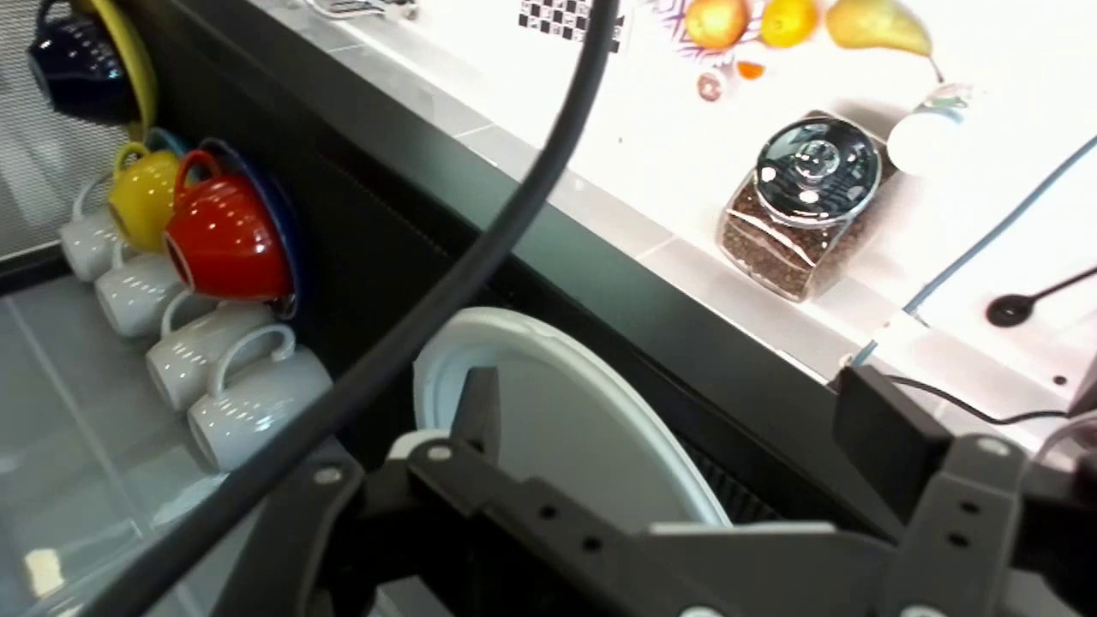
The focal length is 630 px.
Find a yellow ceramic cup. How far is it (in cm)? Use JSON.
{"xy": [146, 201], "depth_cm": 51.0}
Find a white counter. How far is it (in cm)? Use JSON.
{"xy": [661, 128], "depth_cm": 98.7}
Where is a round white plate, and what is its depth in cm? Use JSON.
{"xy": [592, 428], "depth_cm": 25.8}
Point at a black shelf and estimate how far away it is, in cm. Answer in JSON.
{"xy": [351, 231], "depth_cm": 38.5}
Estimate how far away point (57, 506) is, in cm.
50.2
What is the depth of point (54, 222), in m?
0.671
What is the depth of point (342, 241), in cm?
40.1
